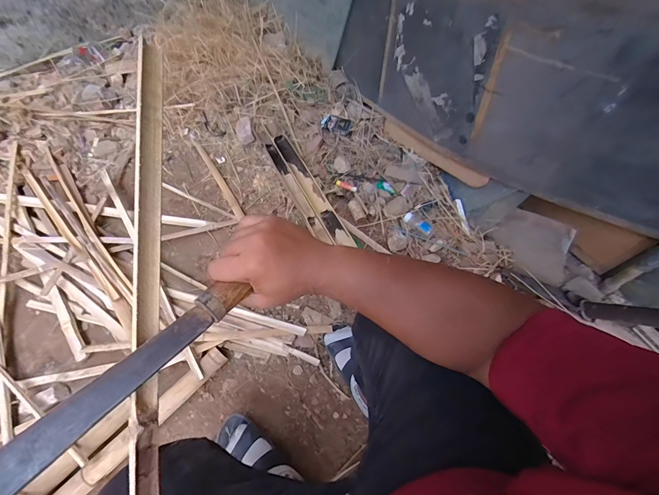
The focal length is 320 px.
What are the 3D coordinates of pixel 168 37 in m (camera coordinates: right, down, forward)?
(-0.615, -0.804, 1.209)

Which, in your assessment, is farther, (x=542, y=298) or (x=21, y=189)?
(x=21, y=189)

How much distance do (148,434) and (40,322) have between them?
2.946 feet

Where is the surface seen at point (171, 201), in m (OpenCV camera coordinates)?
(-0.545, -0.159, 1.089)

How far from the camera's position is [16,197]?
105.6 cm

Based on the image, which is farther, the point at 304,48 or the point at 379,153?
the point at 304,48

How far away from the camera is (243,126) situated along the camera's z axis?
118.0 cm

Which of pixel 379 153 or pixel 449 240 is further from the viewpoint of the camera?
pixel 379 153

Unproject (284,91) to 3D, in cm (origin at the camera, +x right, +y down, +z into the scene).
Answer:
(-18.8, -64.6, 131.2)

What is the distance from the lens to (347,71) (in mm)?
1280

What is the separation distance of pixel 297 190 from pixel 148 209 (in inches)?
29.45

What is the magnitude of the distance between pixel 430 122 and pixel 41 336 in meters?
1.262

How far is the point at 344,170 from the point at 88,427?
0.967 metres

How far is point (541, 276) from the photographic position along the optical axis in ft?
3.142

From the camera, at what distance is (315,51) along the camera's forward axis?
137.3cm

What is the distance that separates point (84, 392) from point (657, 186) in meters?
1.058

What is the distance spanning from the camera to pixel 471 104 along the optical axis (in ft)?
2.641

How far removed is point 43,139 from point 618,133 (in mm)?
1782

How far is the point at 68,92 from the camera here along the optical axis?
1299 millimetres

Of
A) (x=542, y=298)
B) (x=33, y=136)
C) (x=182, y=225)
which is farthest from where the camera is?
(x=33, y=136)

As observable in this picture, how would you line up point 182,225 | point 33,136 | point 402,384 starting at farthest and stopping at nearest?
1. point 33,136
2. point 182,225
3. point 402,384

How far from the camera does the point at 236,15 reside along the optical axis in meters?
1.431

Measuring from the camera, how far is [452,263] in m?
0.943
